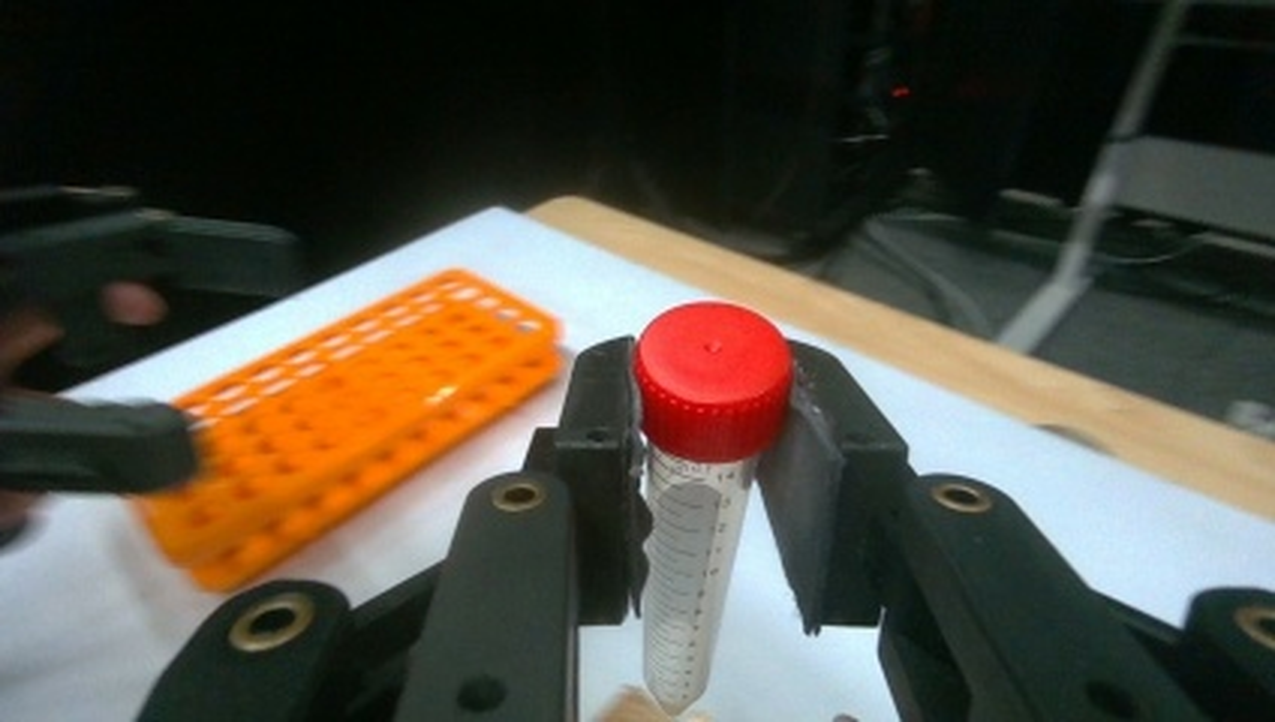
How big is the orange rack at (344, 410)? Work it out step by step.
Physical size: about 23.7 cm
Edge pixels: (152, 530), (512, 295)
Size in the image = sqrt((512 - 152)^2 + (530 - 295)^2) = 430 px
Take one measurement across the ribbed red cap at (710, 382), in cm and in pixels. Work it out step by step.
Physical size: about 1.9 cm
Edge pixels: (639, 382), (789, 382)
Size in the image = 789 - 639 = 150 px
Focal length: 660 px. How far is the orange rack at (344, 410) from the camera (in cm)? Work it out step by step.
Distance = focal length * physical size / size in the image = 660 * 23.7 / 430 = 36.4 cm
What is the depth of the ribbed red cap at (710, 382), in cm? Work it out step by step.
Distance = focal length * physical size / size in the image = 660 * 1.9 / 150 = 8.4 cm
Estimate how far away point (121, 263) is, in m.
0.208
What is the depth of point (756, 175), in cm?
164.3
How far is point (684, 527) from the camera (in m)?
0.096
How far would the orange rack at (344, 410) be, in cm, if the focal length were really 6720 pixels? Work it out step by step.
Distance = focal length * physical size / size in the image = 6720 * 23.7 / 430 = 370.4 cm
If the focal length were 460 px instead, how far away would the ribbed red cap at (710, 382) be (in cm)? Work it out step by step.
Distance = focal length * physical size / size in the image = 460 * 1.9 / 150 = 5.8 cm
